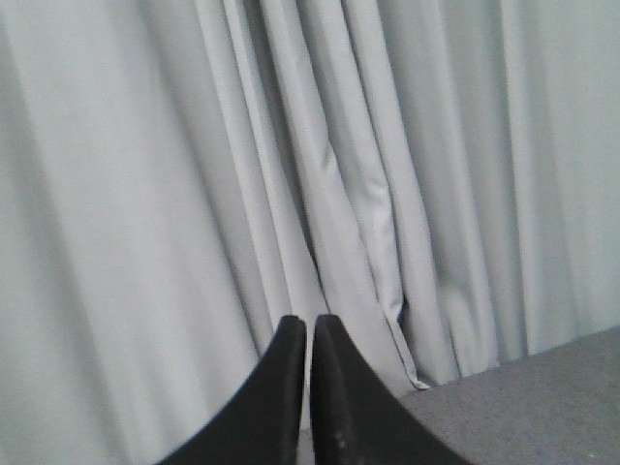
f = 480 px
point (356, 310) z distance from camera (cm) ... 61.4
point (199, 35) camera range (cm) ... 53.3
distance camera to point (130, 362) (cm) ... 59.2
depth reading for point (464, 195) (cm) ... 63.2
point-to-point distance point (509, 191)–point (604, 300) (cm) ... 25.4
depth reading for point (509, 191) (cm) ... 67.1
